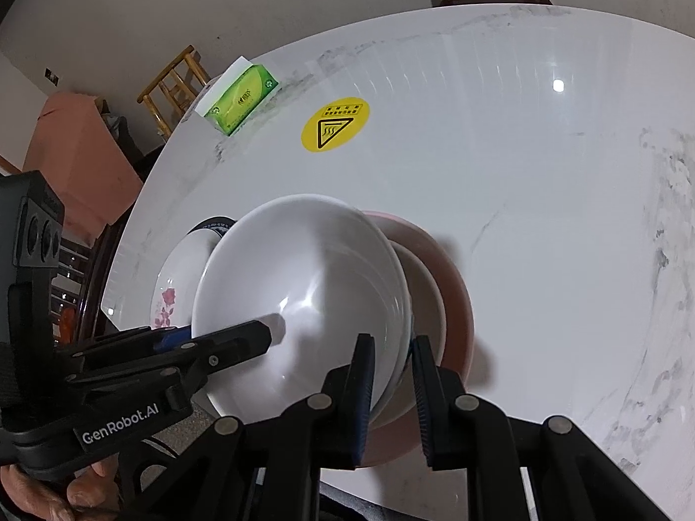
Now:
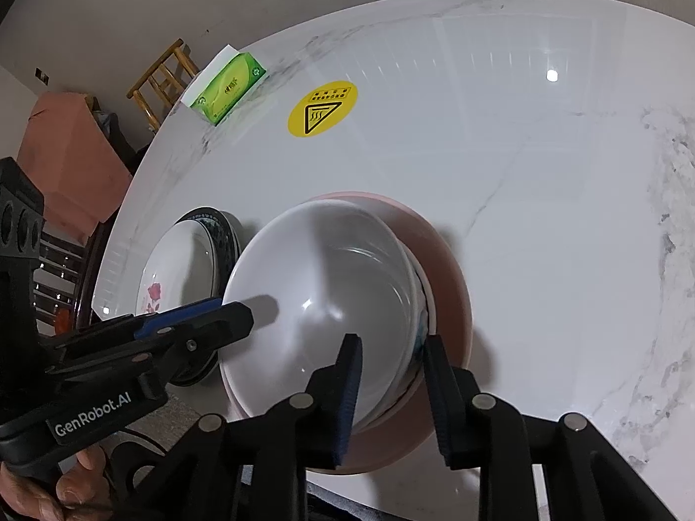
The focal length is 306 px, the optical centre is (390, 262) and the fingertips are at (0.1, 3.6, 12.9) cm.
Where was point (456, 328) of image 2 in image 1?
[457, 337]
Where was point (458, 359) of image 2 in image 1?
[458, 364]
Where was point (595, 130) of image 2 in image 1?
[596, 150]
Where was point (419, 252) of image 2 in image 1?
[426, 269]
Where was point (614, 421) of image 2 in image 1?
[606, 426]
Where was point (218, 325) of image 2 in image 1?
[238, 342]
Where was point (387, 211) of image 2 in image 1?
[393, 227]
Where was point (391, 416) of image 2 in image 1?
[399, 414]
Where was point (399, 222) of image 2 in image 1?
[409, 241]
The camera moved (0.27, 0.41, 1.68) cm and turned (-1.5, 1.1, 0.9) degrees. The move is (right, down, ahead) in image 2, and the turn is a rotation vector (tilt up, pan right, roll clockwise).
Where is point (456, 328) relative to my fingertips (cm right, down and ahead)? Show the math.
Match in image 1: (457, 337)
Lens distortion: small
Without the rotation = (457, 337) rotated by (1.5, -1.1, -0.9) degrees = (452, 327)
Shift in x = 452 - 456 = -4 px, too small to triangulate
Estimated depth: about 12.6 cm
Right of the camera = (x - centre x) * depth / focal length = (456 - 390) * 12.6 / 306 = 2.7 cm
Down from the camera = (y - centre y) * depth / focal length = (328 - 262) * 12.6 / 306 = 2.7 cm
From the fingertips = (right, down, depth) - fingertips = (2.7, 2.7, 12.6) - (0.1, 3.6, 12.9) = (2.6, -0.9, -0.3) cm
Between the fingers? maybe
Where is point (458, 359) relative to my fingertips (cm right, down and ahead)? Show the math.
Match in image 1: (458, 364)
Lens distortion: small
Without the rotation = (458, 364) rotated by (1.5, -1.1, -0.9) degrees = (453, 354)
Shift in x = 453 - 458 = -5 px, too small to triangulate
Estimated depth: about 12.3 cm
Right of the camera: about 2.9 cm
Down from the camera: about 4.1 cm
From the fingertips = (right, down, depth) - fingertips = (2.9, 4.1, 12.3) - (0.1, 3.6, 12.9) = (2.8, 0.5, -0.6) cm
Between the fingers? maybe
